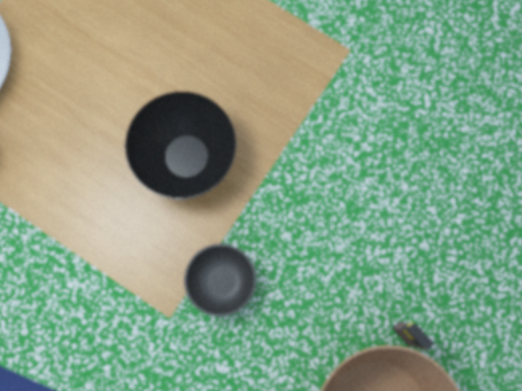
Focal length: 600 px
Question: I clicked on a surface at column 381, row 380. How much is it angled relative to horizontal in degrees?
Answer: 0°.

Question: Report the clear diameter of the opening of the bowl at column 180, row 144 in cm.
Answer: 13 centimetres.

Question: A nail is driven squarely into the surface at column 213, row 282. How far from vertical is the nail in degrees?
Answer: 1°.

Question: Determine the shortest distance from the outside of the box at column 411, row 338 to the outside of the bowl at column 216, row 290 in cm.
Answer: 17 centimetres.

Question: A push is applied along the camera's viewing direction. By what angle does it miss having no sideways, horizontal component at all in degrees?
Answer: 11°.

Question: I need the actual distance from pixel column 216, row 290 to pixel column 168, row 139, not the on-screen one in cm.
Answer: 20 centimetres.

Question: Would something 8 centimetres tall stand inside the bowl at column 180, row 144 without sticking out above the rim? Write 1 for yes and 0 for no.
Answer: 0

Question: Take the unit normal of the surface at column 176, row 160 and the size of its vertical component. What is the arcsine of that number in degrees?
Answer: 89°.

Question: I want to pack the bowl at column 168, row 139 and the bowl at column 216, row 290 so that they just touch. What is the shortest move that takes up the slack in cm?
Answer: 6 centimetres.

